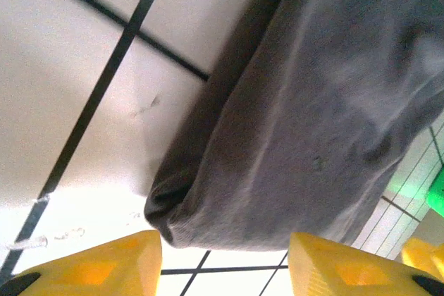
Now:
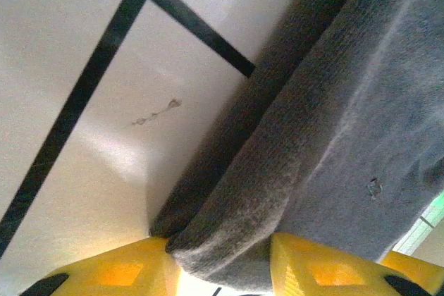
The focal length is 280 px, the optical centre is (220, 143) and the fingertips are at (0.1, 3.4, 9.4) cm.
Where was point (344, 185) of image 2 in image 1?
[292, 163]
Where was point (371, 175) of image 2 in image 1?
[314, 155]
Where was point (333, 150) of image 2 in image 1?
[275, 133]
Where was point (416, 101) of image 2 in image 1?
[335, 96]
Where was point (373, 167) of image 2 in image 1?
[314, 148]
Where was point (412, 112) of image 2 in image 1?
[336, 103]
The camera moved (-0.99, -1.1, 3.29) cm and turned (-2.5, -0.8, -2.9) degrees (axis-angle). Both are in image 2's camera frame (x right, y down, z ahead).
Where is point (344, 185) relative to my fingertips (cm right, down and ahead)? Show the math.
Same point in image 1: (292, 163)
Lens distortion: small
With the camera's turn undone = (292, 163) rotated by (2.5, 0.8, 2.9) degrees = (295, 155)
Parallax in x = 295 - 344 = -49 px
Pixels from centre = 295 - 220 = 75 px
Depth = (focal length * move right - pixels from centre * move ahead) / parallax = (280 * (-0.99) - 75 * 3.29) / (-49) = (-277.2 - 246.75) / (-49) = -523.95 / (-49) = 10.7 cm
Right of the camera = (x - centre x) * depth / focal length = (344 - 220) * 10.7 / 280 = 4.7 cm
Down from the camera = (y - centre y) * depth / focal length = (185 - 143) * 10.7 / 280 = 1.6 cm
Offset = (right, down, depth) - fingertips = (4.7, 1.6, 10.7) - (0.1, 3.4, 9.4) = (4.6, -1.8, 1.3) cm
If I closed now, would that point be between the fingertips? no
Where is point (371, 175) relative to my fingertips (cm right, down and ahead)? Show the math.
Same point in image 1: (314, 155)
Lens distortion: small
With the camera's turn undone = (314, 155) rotated by (2.5, 0.8, 2.9) degrees = (318, 148)
Parallax in x = 318 - 371 = -53 px
Pixels from centre = 318 - 220 = 98 px
Depth = (focal length * move right - pixels from centre * move ahead) / parallax = (280 * (-0.99) - 98 * 3.29) / (-53) = (-277.2 - 322.42) / (-53) = -599.62 / (-53) = 11.3 cm
Right of the camera = (x - centre x) * depth / focal length = (371 - 220) * 11.3 / 280 = 6.1 cm
Down from the camera = (y - centre y) * depth / focal length = (175 - 143) * 11.3 / 280 = 1.3 cm
Offset = (right, down, depth) - fingertips = (6.1, 1.3, 11.3) - (0.1, 3.4, 9.4) = (6.0, -2.1, 1.9) cm
If I closed now, would that point be between the fingertips? no
